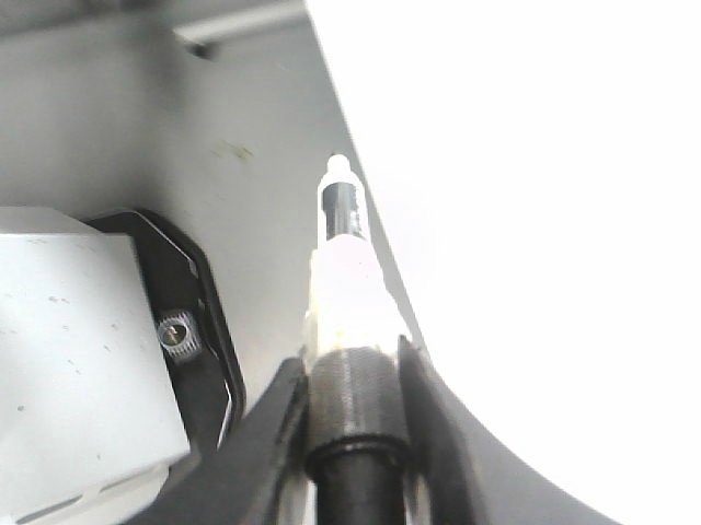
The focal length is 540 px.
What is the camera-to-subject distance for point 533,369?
376 millimetres

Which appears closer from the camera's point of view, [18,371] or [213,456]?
[213,456]

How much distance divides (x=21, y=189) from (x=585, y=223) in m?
1.10

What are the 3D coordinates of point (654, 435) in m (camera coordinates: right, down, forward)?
(0.179, 0.109, 0.318)

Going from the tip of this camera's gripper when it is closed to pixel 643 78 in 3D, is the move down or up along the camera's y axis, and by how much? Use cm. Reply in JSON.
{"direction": "up", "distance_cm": 12.3}

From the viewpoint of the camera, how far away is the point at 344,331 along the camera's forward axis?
110 mm

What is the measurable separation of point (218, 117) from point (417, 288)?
2.789 feet

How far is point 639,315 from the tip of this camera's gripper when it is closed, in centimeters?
25.4

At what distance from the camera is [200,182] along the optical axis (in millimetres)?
1137

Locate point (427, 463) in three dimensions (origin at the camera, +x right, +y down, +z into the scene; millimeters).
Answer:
(11, 29, 73)

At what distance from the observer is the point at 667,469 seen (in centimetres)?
31.6

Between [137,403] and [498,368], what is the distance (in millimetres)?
562

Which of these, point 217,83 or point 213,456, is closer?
point 213,456

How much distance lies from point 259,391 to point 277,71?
0.69 m

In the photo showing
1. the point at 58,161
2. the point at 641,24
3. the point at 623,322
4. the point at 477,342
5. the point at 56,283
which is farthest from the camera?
the point at 58,161

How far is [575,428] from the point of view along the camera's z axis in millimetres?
360

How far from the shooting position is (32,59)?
1148 millimetres

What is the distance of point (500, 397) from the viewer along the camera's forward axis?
40.6 centimetres

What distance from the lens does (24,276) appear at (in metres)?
0.64

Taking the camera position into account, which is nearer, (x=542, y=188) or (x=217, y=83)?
(x=542, y=188)

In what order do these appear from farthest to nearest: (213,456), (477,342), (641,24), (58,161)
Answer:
(58,161) > (477,342) > (641,24) > (213,456)

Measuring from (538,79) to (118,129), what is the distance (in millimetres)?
1011

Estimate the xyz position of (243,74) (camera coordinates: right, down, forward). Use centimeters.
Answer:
(-22.7, -38.4, 118.8)

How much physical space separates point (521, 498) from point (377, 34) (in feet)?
1.38

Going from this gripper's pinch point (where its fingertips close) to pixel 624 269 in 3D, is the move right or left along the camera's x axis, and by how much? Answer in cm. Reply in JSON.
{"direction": "right", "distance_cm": 15.7}

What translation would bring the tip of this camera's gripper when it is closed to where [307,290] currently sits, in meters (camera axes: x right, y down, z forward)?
(-0.086, 0.052, 1.002)

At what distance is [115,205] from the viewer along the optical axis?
1105 mm
